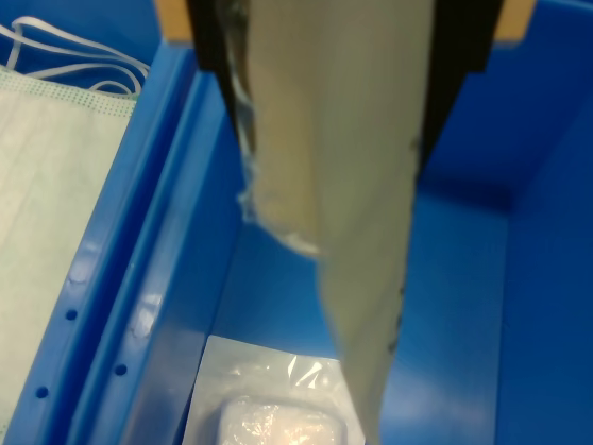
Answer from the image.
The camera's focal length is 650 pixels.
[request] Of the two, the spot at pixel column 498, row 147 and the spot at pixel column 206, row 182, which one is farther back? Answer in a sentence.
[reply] Between the spot at pixel column 498, row 147 and the spot at pixel column 206, row 182, the object deeper in the scene is the spot at pixel column 498, row 147.
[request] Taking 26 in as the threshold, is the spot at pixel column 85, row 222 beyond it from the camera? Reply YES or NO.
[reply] NO
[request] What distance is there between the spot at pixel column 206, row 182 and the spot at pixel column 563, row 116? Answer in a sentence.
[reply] Taking depth into account, the spot at pixel column 206, row 182 and the spot at pixel column 563, row 116 are 6.9 in apart.
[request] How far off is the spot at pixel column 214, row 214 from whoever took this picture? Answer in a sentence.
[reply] In camera coordinates, the spot at pixel column 214, row 214 has a depth of 9.3 in.
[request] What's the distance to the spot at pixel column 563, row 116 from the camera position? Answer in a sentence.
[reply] Measured from the camera, the spot at pixel column 563, row 116 is 11.5 in away.
